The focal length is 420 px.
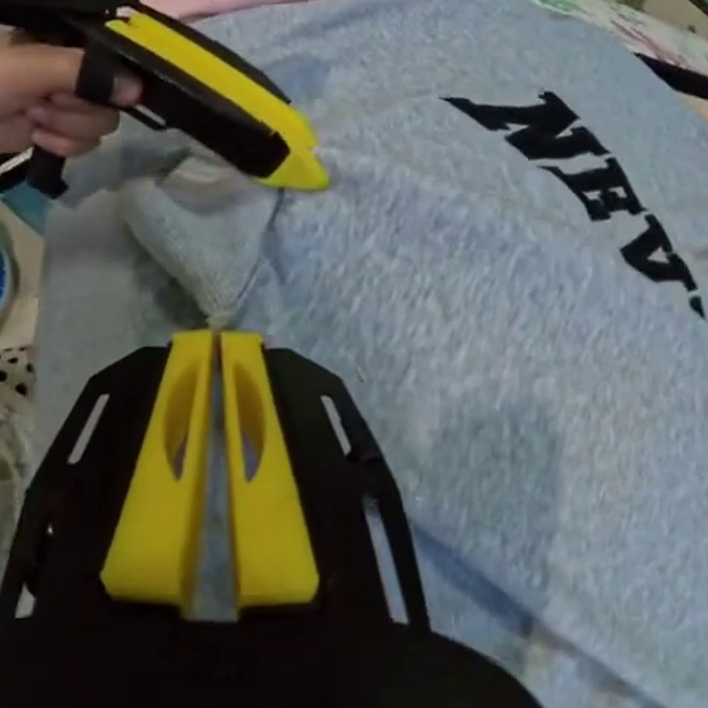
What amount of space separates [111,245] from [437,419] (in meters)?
0.201

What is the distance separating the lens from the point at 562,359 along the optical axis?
215 millimetres

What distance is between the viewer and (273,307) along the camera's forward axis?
19.7 centimetres

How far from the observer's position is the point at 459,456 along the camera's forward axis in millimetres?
189

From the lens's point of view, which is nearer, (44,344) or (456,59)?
(44,344)

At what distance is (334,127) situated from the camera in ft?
0.828

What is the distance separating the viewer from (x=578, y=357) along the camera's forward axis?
0.216 m

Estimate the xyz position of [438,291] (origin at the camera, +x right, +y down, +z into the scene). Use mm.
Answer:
(44, -31, 215)

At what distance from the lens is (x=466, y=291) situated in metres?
0.218

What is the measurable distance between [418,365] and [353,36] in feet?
0.959

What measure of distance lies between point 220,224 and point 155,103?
69 millimetres

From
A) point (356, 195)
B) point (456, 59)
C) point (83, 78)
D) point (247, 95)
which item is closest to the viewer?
point (83, 78)

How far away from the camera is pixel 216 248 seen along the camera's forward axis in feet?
0.610

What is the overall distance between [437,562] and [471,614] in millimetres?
29

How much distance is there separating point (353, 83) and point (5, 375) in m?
0.484

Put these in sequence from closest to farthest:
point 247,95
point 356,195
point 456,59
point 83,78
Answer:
point 83,78, point 247,95, point 356,195, point 456,59

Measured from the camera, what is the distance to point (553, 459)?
0.639ft

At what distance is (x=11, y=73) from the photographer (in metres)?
0.109

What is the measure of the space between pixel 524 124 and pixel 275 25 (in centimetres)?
21.7

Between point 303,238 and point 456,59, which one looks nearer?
point 303,238

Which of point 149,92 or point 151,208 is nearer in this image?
point 149,92

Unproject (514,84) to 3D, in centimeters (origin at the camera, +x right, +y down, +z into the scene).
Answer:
(14.9, -21.5, 30.7)

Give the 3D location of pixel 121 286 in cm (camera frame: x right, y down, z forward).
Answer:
(-12.5, -3.8, 20.0)
